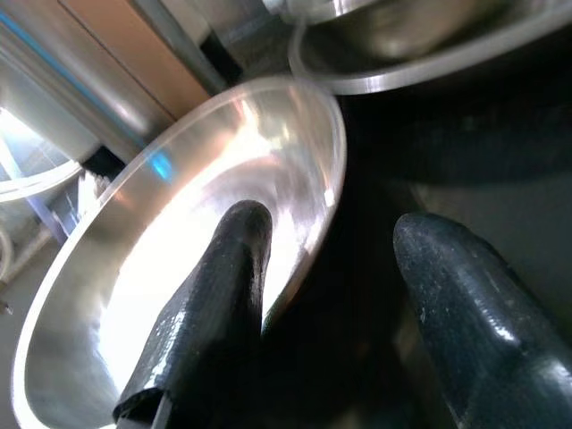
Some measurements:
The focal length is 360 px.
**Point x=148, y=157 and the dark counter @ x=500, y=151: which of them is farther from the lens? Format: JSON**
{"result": "point x=148, y=157"}

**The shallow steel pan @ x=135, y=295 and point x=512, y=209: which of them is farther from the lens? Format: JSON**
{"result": "shallow steel pan @ x=135, y=295"}

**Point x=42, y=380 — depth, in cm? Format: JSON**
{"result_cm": 14.9}

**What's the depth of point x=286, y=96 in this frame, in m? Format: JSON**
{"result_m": 0.166}

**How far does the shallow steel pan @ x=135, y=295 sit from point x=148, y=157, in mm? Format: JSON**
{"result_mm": 83}

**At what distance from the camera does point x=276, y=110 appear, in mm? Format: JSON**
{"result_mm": 176}

